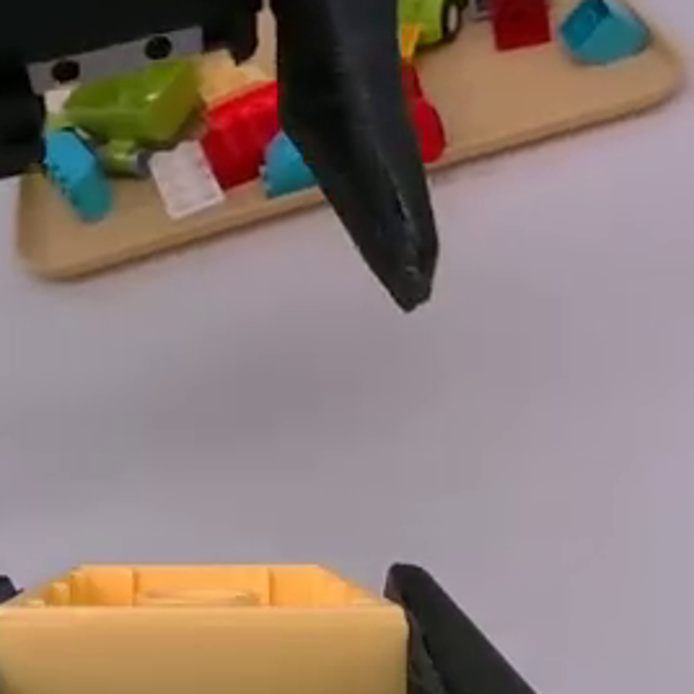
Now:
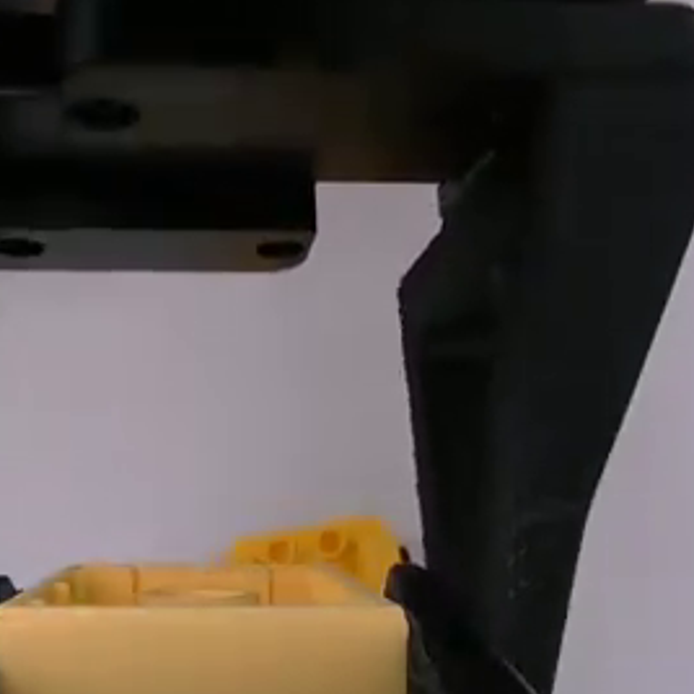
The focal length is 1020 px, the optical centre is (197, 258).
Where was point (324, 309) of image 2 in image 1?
[240, 528]
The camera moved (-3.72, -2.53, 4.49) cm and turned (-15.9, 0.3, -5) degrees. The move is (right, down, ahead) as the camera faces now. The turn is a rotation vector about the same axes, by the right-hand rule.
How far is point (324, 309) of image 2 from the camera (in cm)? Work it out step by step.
In image 1: (240, 528)
Lens distortion: small
Corrected for the turn = (240, 528) rotated by (15.9, -0.3, 5) degrees = (223, 242)
Parallax in x = 223 - 324 = -101 px
Pixels from centre = 223 - 197 = 26 px
Depth = (focal length * move right - pixels from centre * move ahead) / parallax = (1020 * (-3.72) - 26 * 4.49) / (-101) = (-3794.4 - 116.74) / (-101) = -3911.14 / (-101) = 38.7 cm
